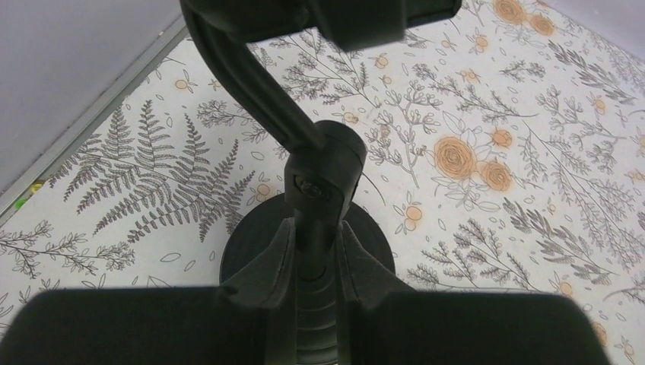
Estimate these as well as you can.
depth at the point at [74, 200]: 8.4 inches.
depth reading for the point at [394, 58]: 11.9 inches.
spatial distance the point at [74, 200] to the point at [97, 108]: 2.8 inches.
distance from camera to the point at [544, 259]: 10.4 inches.
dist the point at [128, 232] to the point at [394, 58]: 10.2 inches.
